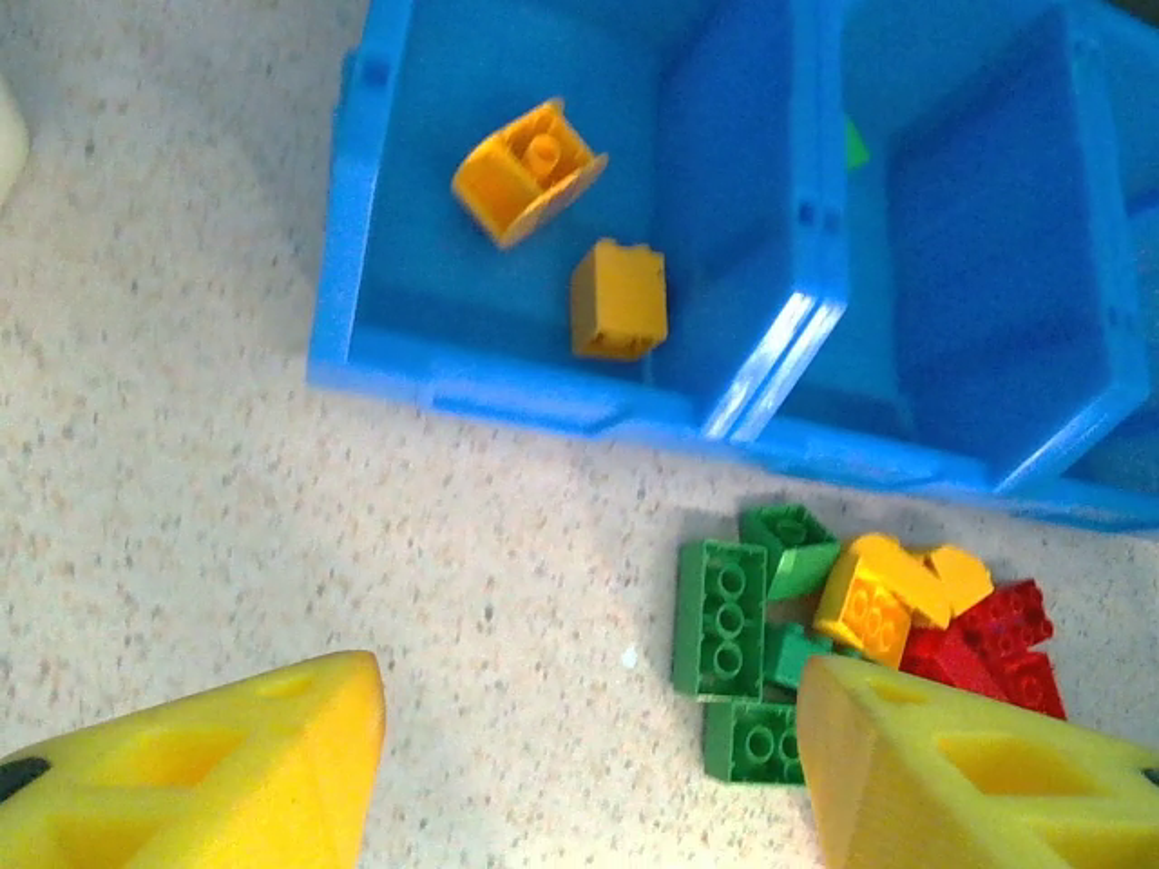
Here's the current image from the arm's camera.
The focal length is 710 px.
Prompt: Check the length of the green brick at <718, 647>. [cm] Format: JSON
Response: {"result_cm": 6.3}

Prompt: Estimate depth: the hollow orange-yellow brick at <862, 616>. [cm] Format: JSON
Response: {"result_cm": 30.9}

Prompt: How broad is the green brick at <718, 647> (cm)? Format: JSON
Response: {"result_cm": 3.8}

